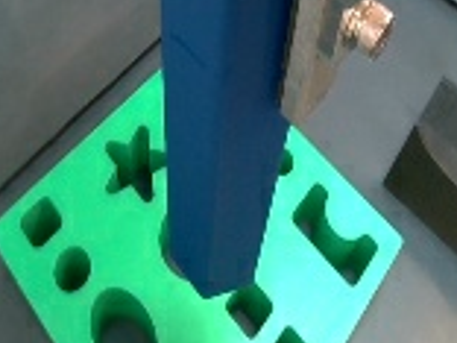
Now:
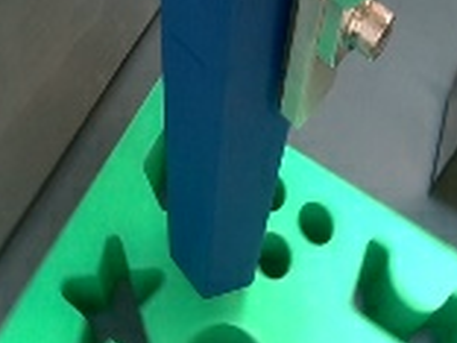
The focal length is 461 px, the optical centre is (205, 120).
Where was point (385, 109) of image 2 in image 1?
[365, 114]
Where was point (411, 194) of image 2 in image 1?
[368, 179]
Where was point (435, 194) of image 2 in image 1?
[388, 186]
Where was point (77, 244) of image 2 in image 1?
[120, 125]
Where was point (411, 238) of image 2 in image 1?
[346, 192]
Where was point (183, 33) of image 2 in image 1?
on the gripper
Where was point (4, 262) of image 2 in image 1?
[71, 132]
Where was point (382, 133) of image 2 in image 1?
[358, 130]
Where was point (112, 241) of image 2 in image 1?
[143, 131]
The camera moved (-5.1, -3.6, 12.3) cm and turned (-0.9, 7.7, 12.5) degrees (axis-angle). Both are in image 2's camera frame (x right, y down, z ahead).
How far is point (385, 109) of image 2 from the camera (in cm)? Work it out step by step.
In image 1: (365, 114)
Lens distortion: small
Without the rotation = (365, 114) rotated by (0.9, -7.7, -12.5) degrees = (293, 80)
Parallax in x = 293 − 385 = -92 px
Pixels from centre = 293 − 205 = 88 px
Depth = (focal length × move right − pixels from centre × move ahead) / parallax = (461 × (-5.1) − 88 × 12.3) / (-92) = (-2351.1 − 1082.4) / (-92) = -3433.5 / (-92) = 37.3 cm
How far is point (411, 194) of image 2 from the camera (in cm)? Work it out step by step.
In image 1: (368, 179)
Lens distortion: small, but non-square pixels can throw off triangulation
Depth ≈ 34.4 cm
